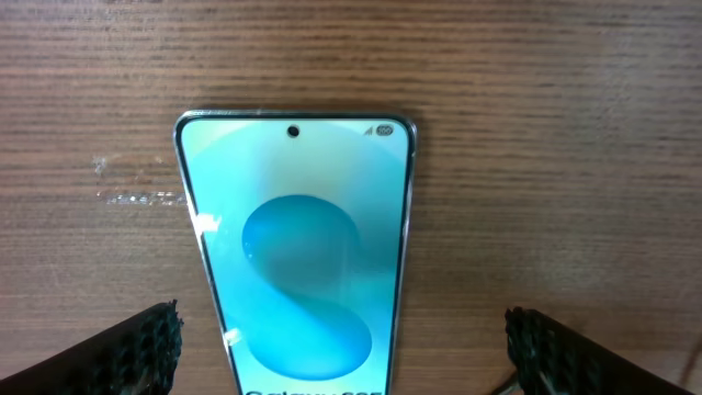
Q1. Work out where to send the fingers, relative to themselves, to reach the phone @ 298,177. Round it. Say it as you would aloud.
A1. two centimetres left, three centimetres up, three centimetres forward

